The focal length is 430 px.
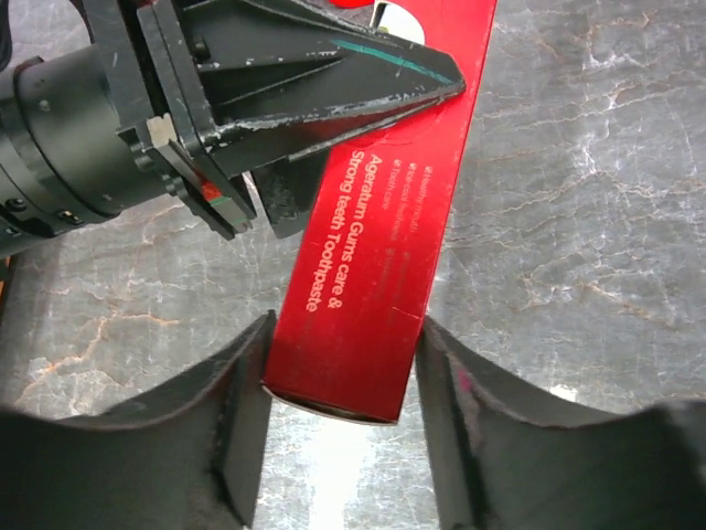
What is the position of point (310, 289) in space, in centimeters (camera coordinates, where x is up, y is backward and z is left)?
(-0.7, -12.8, 1.2)

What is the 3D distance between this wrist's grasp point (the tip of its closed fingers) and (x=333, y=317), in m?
0.024

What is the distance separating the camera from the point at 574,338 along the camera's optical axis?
256 mm

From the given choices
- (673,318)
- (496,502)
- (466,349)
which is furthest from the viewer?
(673,318)

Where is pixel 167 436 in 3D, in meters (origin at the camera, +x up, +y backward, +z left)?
(-0.024, -0.060, 0.026)

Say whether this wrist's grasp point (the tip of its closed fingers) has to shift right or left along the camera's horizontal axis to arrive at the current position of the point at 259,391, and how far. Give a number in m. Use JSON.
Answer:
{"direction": "left", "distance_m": 0.024}

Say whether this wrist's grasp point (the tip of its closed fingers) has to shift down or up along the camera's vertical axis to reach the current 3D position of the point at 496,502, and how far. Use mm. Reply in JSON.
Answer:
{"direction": "down", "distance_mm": 18}

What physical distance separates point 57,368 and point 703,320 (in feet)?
1.542

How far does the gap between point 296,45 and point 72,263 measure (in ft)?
1.133

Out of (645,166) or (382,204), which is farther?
(645,166)

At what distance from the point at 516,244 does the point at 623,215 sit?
6.4 centimetres

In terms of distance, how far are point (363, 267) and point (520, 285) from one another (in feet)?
0.573

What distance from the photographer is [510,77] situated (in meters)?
0.293

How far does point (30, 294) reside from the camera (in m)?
0.389

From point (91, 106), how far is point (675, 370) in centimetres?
30.5

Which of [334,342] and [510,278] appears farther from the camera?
[510,278]

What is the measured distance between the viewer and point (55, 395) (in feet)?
1.188

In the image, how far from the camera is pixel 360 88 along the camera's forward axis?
0.130 metres

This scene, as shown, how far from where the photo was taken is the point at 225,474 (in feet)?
0.288

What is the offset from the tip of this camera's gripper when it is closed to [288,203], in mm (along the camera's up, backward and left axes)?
(47, -32, 24)

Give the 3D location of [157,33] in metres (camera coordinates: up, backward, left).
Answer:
(0.066, -0.121, 0.055)

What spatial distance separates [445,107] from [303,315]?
3.12 inches

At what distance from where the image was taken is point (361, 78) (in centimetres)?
13.2

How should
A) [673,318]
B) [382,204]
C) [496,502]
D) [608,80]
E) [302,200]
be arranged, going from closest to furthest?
[496,502]
[382,204]
[302,200]
[673,318]
[608,80]

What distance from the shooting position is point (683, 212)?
0.250 meters

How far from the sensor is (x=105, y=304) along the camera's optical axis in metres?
0.362

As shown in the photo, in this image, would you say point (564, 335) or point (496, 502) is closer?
point (496, 502)
